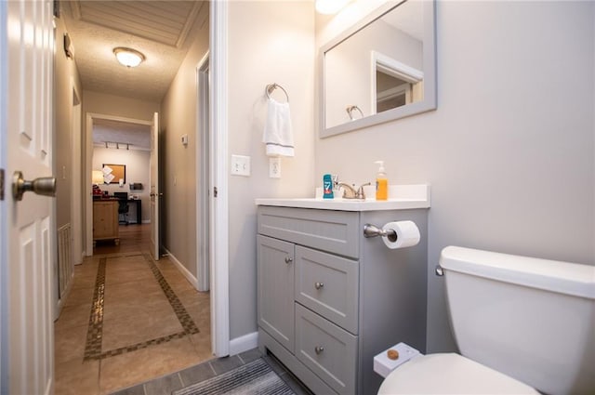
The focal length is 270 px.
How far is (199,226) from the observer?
8.13 feet

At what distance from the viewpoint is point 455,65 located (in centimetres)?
116

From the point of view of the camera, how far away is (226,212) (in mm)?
1505

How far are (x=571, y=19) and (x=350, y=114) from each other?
37.2 inches

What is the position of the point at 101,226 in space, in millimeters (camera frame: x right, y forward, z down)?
(-3253, 4516, 479)

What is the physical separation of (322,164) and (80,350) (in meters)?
1.81

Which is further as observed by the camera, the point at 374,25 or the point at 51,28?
the point at 374,25

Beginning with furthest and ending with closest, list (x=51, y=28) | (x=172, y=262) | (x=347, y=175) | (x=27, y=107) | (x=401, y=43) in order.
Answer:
(x=172, y=262) > (x=347, y=175) > (x=401, y=43) > (x=51, y=28) > (x=27, y=107)

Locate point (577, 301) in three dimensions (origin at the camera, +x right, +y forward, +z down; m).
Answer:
(0.70, 0.68, 0.26)

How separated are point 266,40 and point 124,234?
5.69 metres

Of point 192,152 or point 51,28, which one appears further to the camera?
point 192,152

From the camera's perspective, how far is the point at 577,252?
86 cm

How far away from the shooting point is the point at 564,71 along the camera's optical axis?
0.88 m

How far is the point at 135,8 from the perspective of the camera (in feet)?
7.28

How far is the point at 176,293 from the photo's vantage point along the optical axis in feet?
8.04

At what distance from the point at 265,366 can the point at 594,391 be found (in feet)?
4.02

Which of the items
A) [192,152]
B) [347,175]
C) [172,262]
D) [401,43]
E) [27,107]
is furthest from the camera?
[172,262]

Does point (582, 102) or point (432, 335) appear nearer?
point (582, 102)

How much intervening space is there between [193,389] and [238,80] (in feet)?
5.23

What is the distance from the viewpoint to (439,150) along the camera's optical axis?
47.5 inches

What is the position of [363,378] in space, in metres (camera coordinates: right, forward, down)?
(0.23, 0.96, 0.64)

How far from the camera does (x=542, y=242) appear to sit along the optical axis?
3.05 ft

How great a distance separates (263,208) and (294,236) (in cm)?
32
